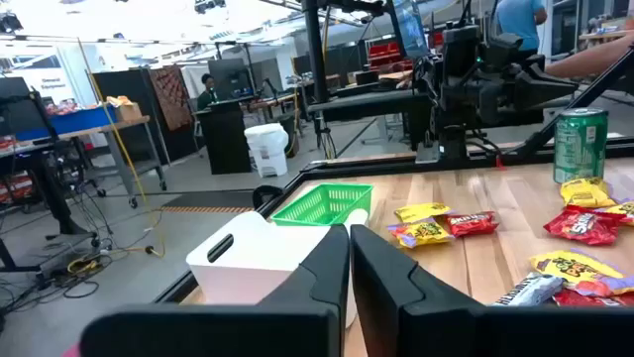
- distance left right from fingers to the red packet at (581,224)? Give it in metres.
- 0.319 metres right
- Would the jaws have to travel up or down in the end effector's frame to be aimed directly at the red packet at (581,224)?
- down
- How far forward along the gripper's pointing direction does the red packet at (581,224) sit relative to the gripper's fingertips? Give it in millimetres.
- 262 millimetres
